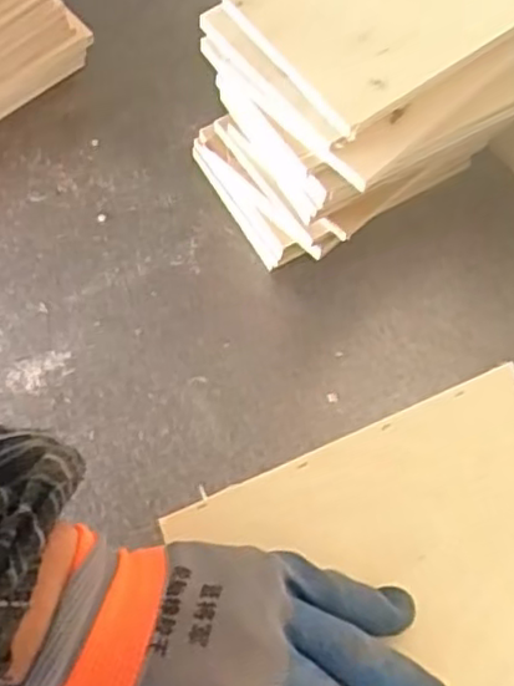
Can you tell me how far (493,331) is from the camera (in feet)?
1.89

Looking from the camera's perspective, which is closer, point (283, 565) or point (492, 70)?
point (283, 565)

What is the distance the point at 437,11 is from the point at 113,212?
0.27 m

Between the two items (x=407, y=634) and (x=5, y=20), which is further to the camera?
(x=5, y=20)

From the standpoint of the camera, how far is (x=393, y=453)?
1.314ft

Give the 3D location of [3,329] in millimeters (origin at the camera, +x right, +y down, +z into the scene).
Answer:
(-178, -10, 547)

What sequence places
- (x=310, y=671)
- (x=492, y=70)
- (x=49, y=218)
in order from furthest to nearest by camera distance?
1. (x=49, y=218)
2. (x=492, y=70)
3. (x=310, y=671)

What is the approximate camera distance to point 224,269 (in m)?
0.57

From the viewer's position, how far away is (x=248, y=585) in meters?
0.33

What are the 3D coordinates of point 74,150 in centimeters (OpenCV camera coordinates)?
(-14.2, -15.0, 60.4)

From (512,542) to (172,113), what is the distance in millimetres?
415

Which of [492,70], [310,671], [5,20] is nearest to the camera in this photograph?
[310,671]

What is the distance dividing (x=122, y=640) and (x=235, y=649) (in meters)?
0.05

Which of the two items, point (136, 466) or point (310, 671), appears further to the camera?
point (136, 466)

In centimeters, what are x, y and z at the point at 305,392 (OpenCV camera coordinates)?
(3.3, 3.4, 54.1)

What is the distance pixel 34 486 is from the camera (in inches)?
12.69

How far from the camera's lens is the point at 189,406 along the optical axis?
529mm

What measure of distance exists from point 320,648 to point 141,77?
496 mm

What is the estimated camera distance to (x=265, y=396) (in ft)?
1.76

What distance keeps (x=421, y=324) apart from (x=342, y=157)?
0.597ft

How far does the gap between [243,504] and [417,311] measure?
245mm

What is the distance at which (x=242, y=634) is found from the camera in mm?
312

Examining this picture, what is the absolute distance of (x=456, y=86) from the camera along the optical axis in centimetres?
45.0
